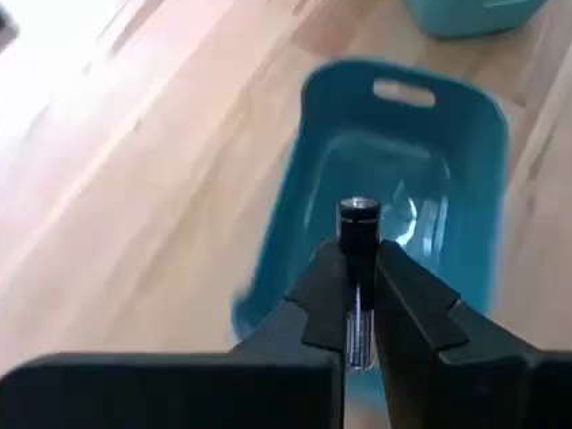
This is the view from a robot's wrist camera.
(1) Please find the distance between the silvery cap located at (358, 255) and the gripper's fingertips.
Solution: 1.5 cm
